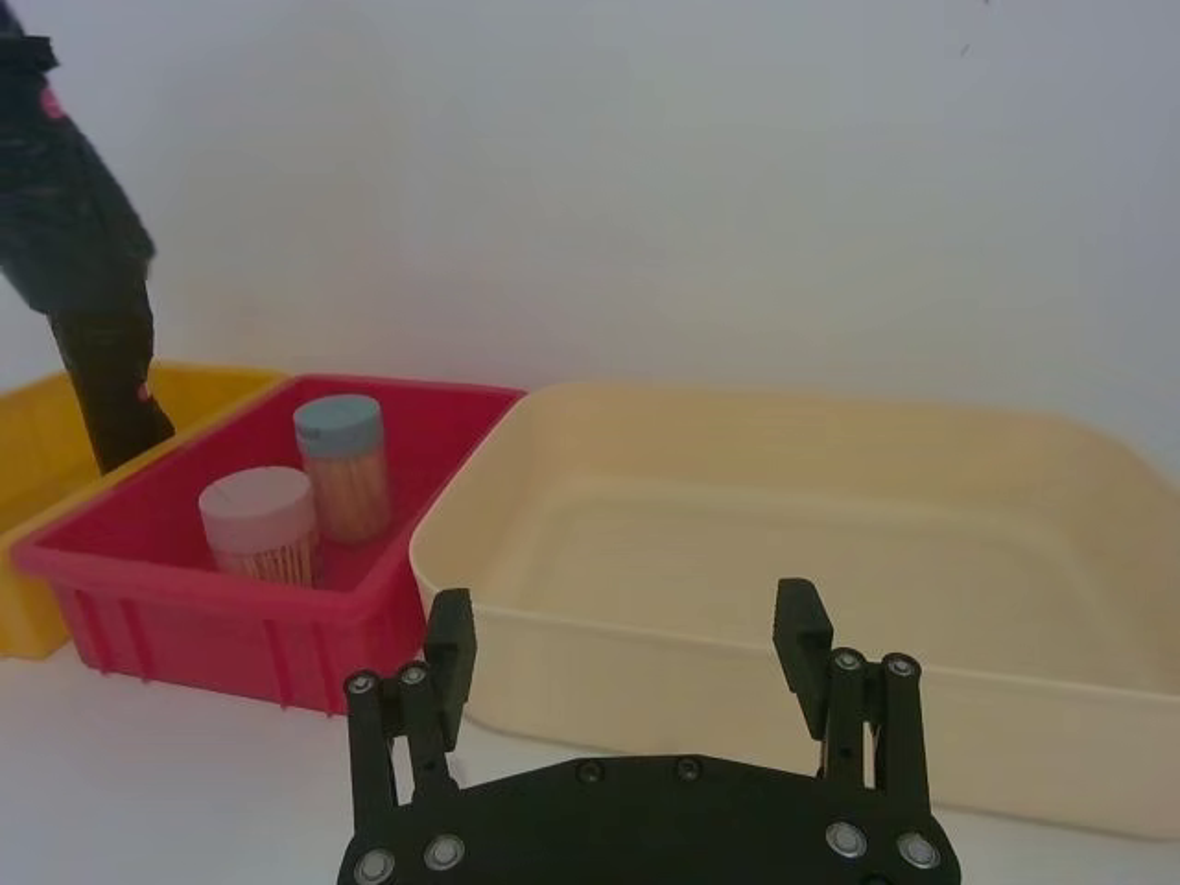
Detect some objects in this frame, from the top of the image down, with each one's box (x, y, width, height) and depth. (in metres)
- yellow plastic bin: [0, 361, 282, 297], 0.516 m
- red plastic bin: [13, 376, 509, 336], 0.308 m
- beige plastic bin: [411, 385, 769, 454], 0.441 m
- toothpick container: [295, 395, 96, 149], 0.414 m
- toothpick container: [199, 466, 118, 120], 0.333 m

